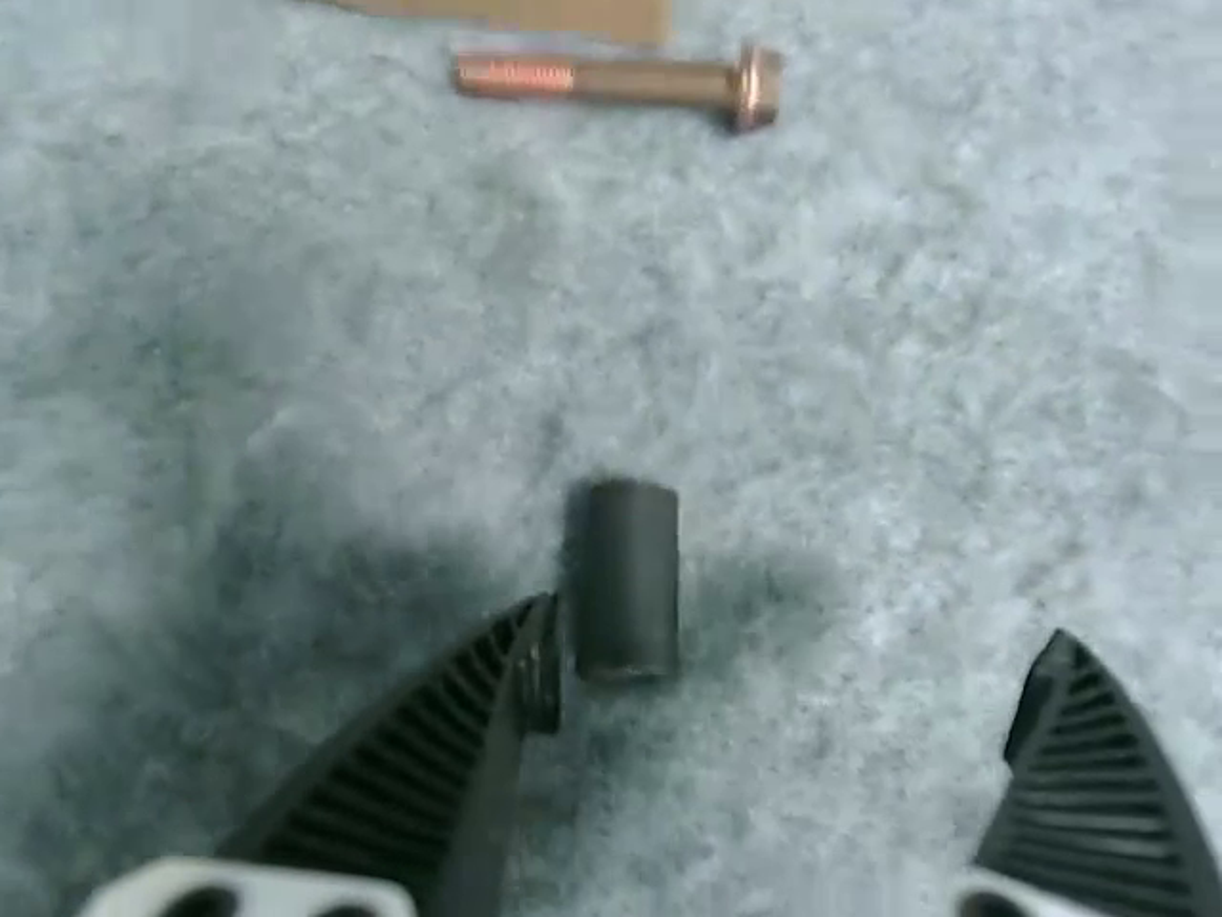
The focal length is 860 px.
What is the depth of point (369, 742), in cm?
9.2
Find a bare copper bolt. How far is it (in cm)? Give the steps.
Location: (745, 90)
Opposite edges: (480, 95), (780, 87)
Size in pixels = sqrt((780 - 480)**2 + (95 - 87)**2) = 300 px
Physical size ~ 6.9 cm
Distance from the camera = focal length * physical size / size in pixels = 860 * 6.9 / 300 = 19.8 cm
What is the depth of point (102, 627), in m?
0.155
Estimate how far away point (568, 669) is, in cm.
15.5
